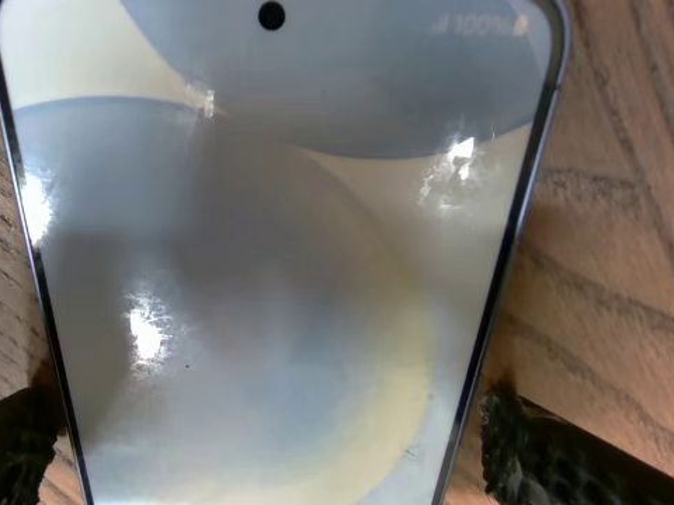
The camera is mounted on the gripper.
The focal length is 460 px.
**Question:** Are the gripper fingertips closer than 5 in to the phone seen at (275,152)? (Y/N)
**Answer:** Y.

